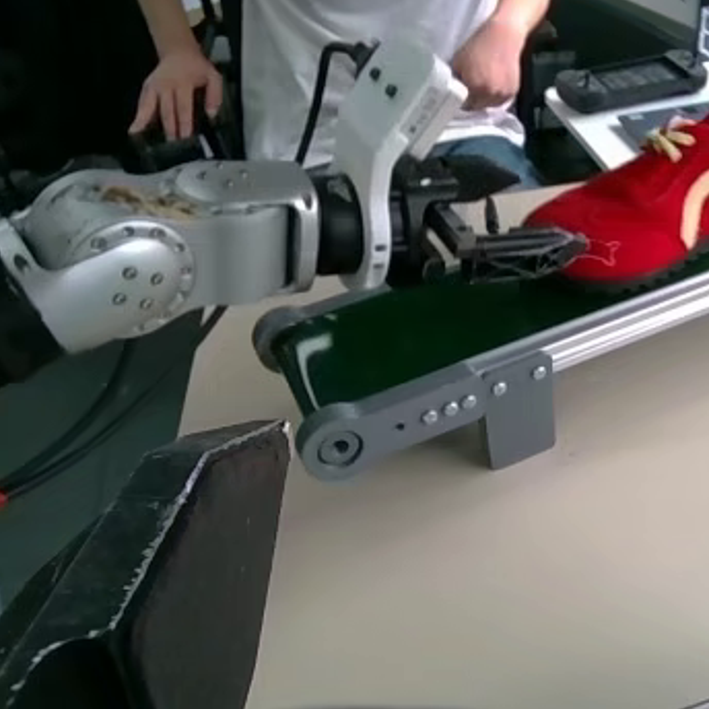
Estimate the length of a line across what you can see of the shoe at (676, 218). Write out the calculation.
Actual size ≈ 6.1 cm
Opposite edges: (639, 155), (698, 254)
Size in pixels = √((698 − 639)² + (254 − 155)²) = 115 px
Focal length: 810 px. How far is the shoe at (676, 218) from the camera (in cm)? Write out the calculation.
Distance from the camera = focal length × actual size ÷ size in pixels = 810 × 6.1 ÷ 115 = 43.0 cm
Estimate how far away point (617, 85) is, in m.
0.981
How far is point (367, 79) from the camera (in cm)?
36.9
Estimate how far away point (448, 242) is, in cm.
38.9
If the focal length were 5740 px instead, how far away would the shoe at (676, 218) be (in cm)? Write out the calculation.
Distance from the camera = focal length × actual size ÷ size in pixels = 5740 × 6.1 ÷ 115 = 304.5 cm
